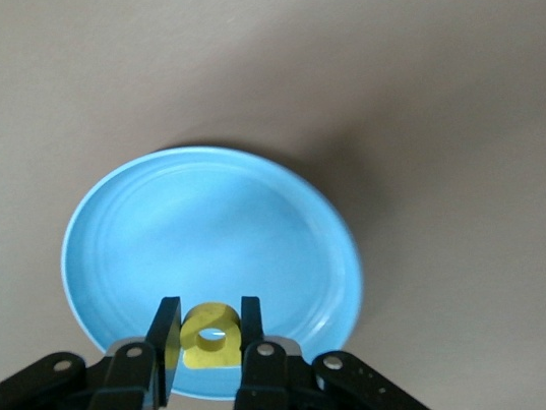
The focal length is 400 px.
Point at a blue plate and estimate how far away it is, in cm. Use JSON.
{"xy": [195, 224], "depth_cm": 26.2}
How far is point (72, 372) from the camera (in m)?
0.106
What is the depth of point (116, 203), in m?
0.257
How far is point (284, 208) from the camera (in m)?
0.249
